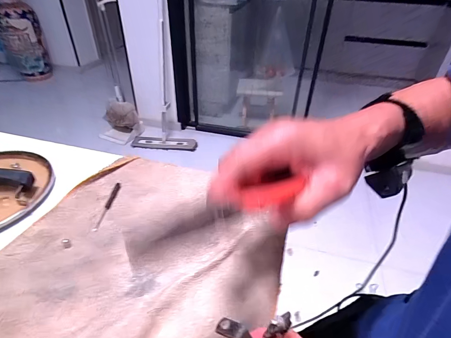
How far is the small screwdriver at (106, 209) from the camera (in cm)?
36.4
